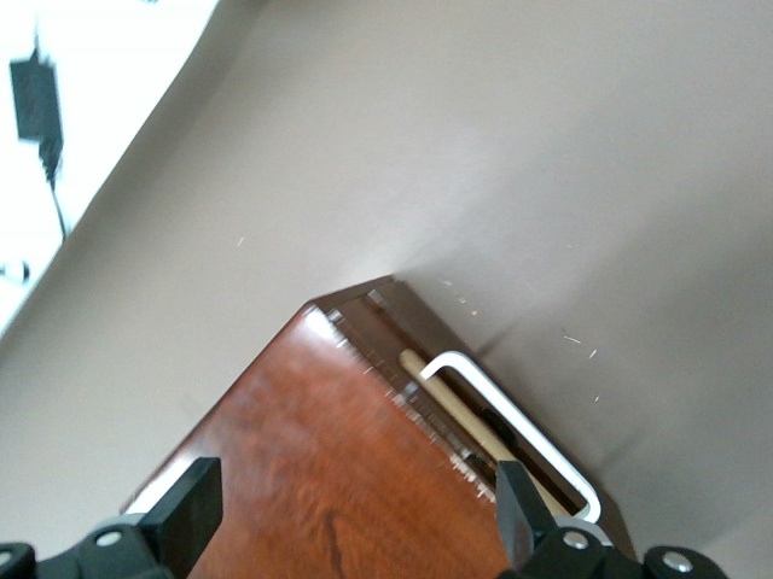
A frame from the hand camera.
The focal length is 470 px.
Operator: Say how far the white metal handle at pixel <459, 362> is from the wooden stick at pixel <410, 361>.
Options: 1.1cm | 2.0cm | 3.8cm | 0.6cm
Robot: 3.8cm
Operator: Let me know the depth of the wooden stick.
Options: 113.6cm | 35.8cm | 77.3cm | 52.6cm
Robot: 35.8cm
